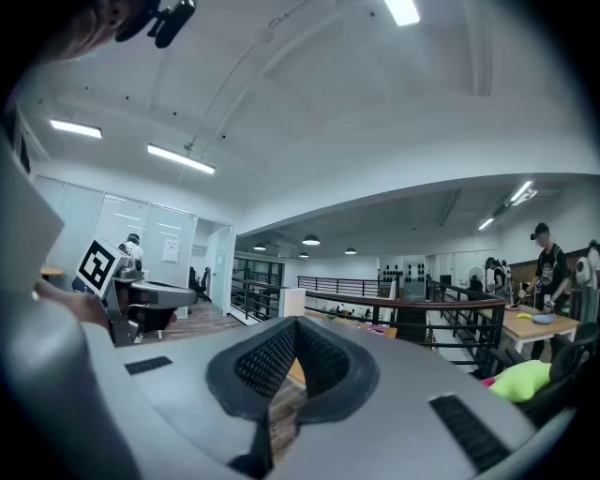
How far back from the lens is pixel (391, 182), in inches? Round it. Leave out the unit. 53
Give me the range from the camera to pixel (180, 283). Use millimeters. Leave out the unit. 2443
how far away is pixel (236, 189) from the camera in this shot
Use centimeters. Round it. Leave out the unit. 353
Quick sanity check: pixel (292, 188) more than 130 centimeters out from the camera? yes
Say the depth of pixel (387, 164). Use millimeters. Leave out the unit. 1392
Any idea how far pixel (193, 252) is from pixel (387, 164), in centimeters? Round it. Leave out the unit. 645
